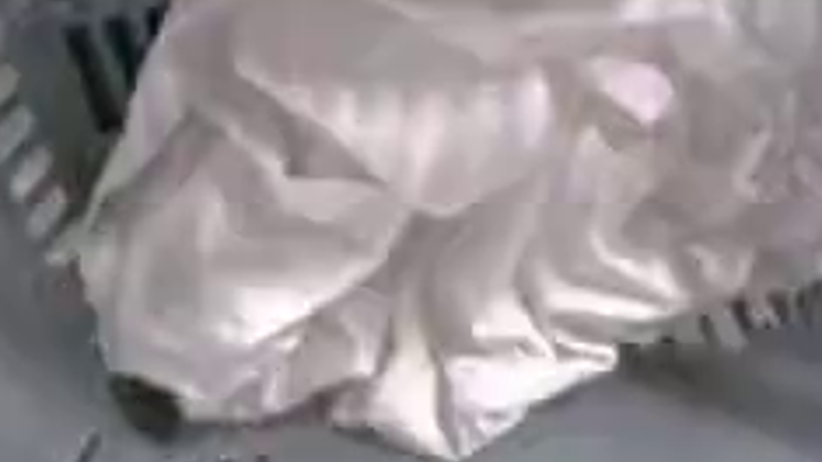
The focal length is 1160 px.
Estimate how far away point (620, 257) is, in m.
0.399
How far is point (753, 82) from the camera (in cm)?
40.1
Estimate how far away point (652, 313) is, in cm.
40.8
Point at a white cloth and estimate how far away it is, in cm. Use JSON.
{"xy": [543, 106], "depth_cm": 36.2}
